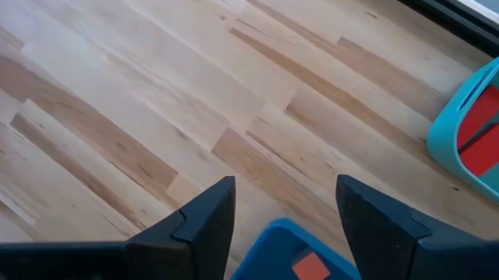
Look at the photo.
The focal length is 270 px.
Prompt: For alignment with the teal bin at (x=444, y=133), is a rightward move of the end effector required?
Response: yes

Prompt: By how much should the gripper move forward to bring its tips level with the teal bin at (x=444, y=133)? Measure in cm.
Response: about 14 centimetres

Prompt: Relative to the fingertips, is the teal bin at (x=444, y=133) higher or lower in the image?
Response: higher

